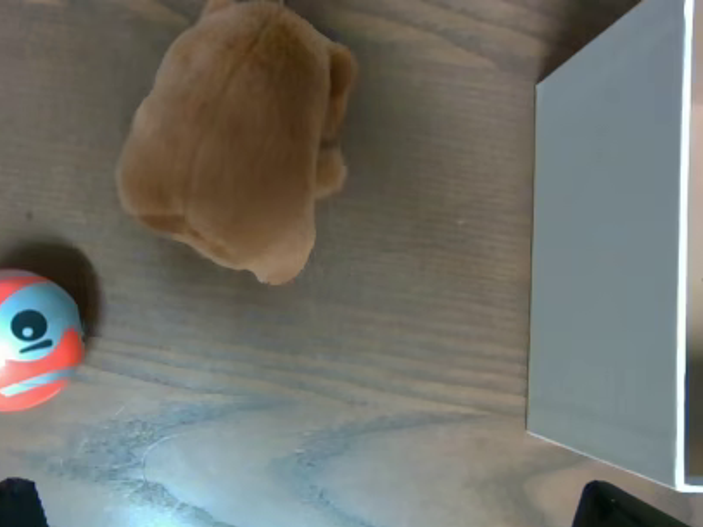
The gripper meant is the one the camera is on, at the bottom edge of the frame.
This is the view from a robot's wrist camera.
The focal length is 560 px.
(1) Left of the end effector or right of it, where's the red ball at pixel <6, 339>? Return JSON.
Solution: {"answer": "left"}
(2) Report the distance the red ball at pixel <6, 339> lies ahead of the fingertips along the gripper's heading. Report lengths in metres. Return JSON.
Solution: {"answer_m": 0.116}
